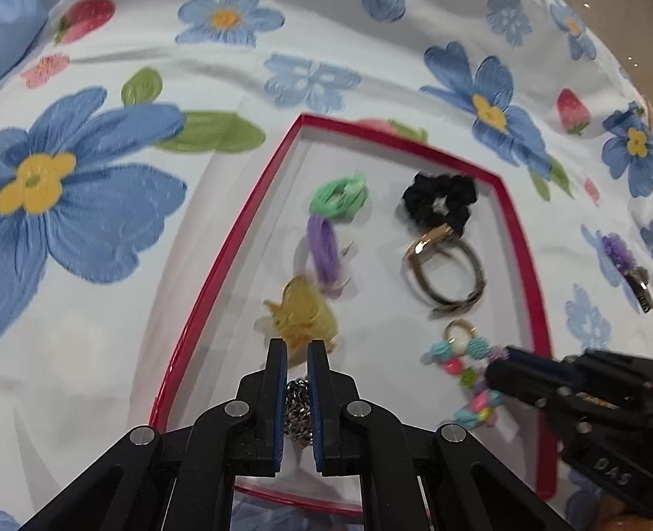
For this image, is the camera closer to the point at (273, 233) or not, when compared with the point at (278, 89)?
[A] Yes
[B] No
[A] Yes
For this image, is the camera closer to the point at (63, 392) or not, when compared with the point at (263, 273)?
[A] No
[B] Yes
[B] Yes
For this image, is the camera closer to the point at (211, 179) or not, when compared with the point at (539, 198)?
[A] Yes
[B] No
[A] Yes
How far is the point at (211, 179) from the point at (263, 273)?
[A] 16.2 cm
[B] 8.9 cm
[B] 8.9 cm
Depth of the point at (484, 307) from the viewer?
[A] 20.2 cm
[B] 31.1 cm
[A] 20.2 cm
